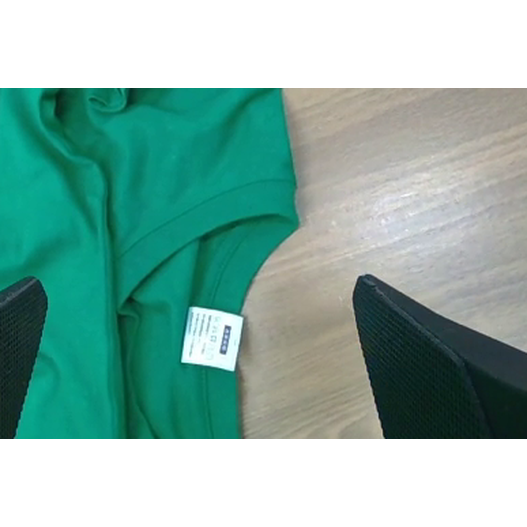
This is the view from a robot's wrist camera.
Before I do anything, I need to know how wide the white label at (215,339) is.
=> 30mm
